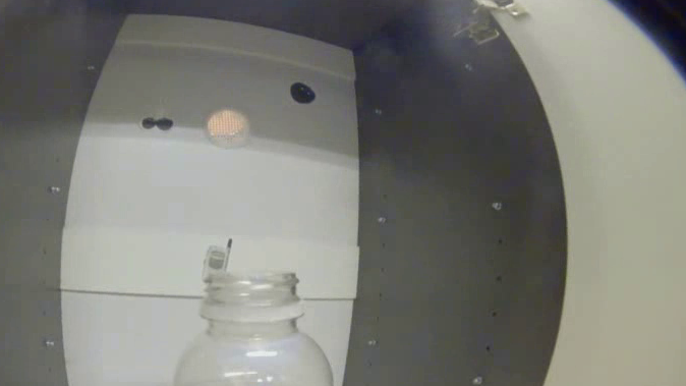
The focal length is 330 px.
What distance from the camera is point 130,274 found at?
0.303 meters

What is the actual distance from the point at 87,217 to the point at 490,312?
1.442 feet

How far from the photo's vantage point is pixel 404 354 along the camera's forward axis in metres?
0.325

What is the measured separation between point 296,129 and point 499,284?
1.131 ft

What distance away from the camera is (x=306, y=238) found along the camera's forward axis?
0.431m

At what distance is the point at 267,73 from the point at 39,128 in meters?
0.341

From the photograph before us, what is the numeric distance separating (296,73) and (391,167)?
227mm

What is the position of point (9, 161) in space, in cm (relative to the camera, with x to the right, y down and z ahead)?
(-21.2, -4.4, 13.3)

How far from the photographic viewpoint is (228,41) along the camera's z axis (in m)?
0.445

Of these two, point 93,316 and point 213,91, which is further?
point 213,91

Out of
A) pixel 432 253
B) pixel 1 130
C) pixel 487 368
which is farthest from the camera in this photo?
pixel 432 253

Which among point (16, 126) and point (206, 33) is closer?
point (16, 126)

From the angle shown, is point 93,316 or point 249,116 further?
point 249,116

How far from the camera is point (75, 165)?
0.294 m

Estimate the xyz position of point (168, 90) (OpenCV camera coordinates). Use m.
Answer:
(-0.218, -0.172, 0.379)

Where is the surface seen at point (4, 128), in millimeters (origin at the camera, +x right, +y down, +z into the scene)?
(-200, -67, 119)

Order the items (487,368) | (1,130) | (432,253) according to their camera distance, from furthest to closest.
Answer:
1. (432,253)
2. (487,368)
3. (1,130)

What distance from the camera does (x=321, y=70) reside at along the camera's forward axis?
51.7 cm

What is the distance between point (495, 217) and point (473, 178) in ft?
0.165

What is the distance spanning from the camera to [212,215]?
37.2cm

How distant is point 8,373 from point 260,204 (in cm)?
35.2

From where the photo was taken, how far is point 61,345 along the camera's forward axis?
223mm

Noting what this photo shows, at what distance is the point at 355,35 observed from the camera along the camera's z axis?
505 mm
